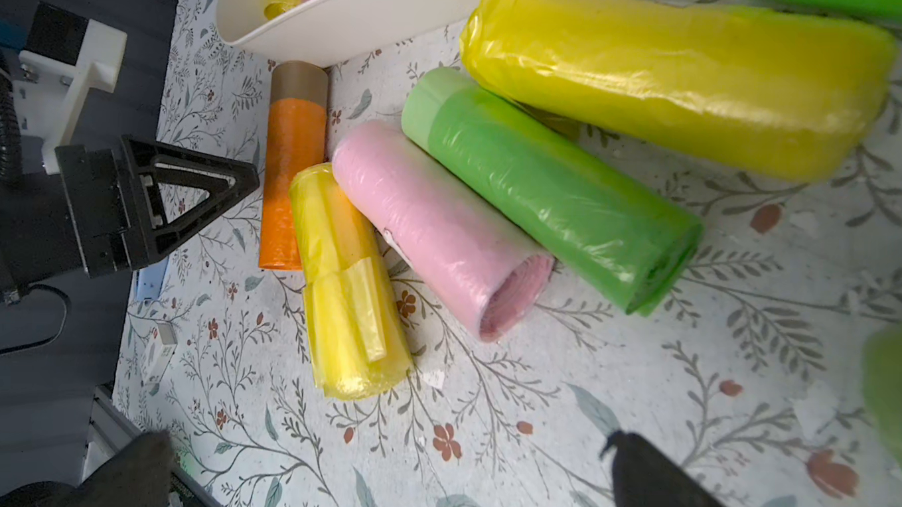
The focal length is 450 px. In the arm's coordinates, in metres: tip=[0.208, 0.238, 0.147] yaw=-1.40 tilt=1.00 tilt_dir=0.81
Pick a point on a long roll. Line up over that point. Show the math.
Long roll: at (756, 89)
Where the gripper would land: (615, 403)
Error right in the image ~ 0.069 m
Error up in the image ~ 0.096 m
Image right, in the arm's axes = (cos(yaw), sin(yaw)) = (cos(-1.40), sin(-1.40)) = (0.170, -0.985)
Image up, in the arm's axes = (-sin(yaw), cos(yaw)) = (0.985, 0.170)
Move = error right * image right + error up * image up = 0.069 * (0.170, -0.985) + 0.096 * (0.985, 0.170) = (0.106, -0.052) m
New position = tip + move = (0.208, 0.238) + (0.106, -0.052) = (0.314, 0.186) m
Length of the move = sqrt(0.106**2 + (-0.052)**2) = 0.118 m
Lined up before moving (within 0.02 m)? 0.118 >= 0.02, so no
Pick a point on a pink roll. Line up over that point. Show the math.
Pink roll: at (478, 260)
Where the gripper would land: (615, 403)
Error right in the image ~ -0.033 m
Error up in the image ~ 0.054 m
Image right, in the arm's axes = (cos(yaw), sin(yaw)) = (cos(-1.40), sin(-1.40)) = (0.170, -0.985)
Image up, in the arm's axes = (-sin(yaw), cos(yaw)) = (0.985, 0.170)
Move = error right * image right + error up * image up = -0.033 * (0.170, -0.985) + 0.054 * (0.985, 0.170) = (0.048, 0.042) m
New position = tip + move = (0.208, 0.238) + (0.048, 0.042) = (0.256, 0.280) m
Length of the move = sqrt(0.048**2 + 0.042**2) = 0.064 m
Lined up before moving (within 0.02 m)? 0.064 >= 0.02, so no
